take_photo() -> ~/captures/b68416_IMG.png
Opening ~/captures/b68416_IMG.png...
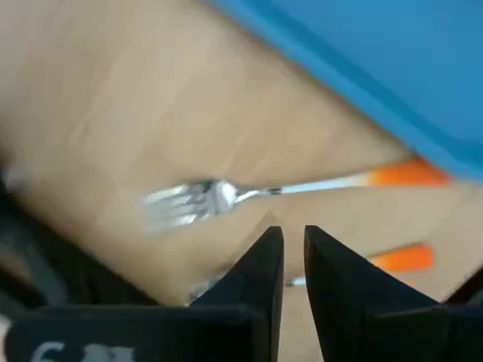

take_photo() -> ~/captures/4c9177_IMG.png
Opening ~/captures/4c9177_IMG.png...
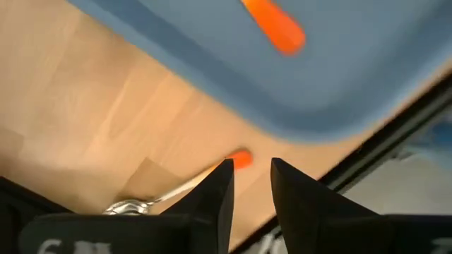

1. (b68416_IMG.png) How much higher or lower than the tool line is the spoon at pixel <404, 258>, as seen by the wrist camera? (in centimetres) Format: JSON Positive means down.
{"down_cm": 7.7}
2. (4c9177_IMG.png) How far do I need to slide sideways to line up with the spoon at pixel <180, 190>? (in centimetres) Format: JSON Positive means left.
{"left_cm": 5.9}
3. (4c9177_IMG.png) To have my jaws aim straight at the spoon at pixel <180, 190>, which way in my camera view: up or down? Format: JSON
{"result": "down"}
